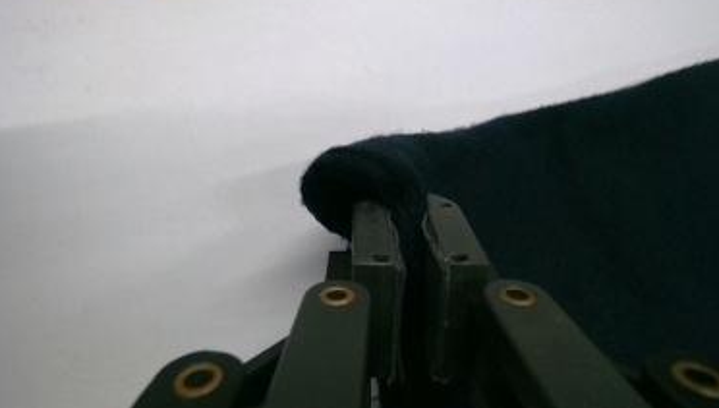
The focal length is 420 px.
- Order pixel (256,333) and pixel (128,145) by distance to the camera: which is closest? Reply in plain English.
- Pixel (256,333).
- In terms of distance to the camera, which is greater: pixel (2,254) or pixel (538,78)? Reply in plain English.
- Pixel (538,78) is deeper.
- How far away from the viewer does pixel (708,39) sit in centimeters? Reply in plain English.
- Around 27.0 cm.
- pixel (426,49) vs pixel (120,173), which is further away
Reply in plain English.
- It's pixel (426,49).
- How far apart, point to point, are pixel (708,39) and pixel (2,254) in centimeters? Reply in plain English.
- Around 38.2 cm.
